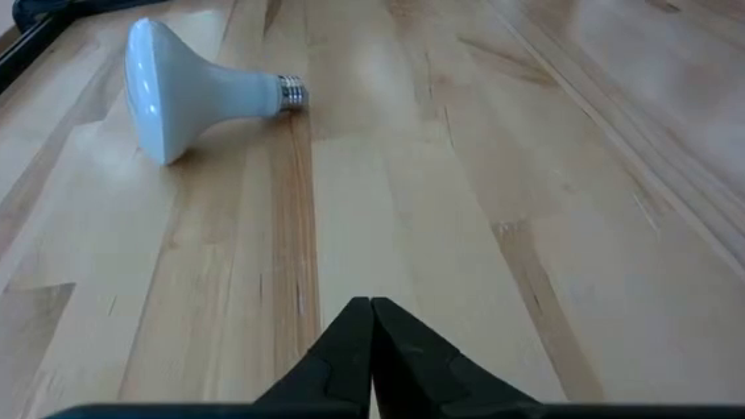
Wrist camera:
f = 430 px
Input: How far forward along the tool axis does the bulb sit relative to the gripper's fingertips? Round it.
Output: 18cm.
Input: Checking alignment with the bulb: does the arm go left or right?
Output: Left.
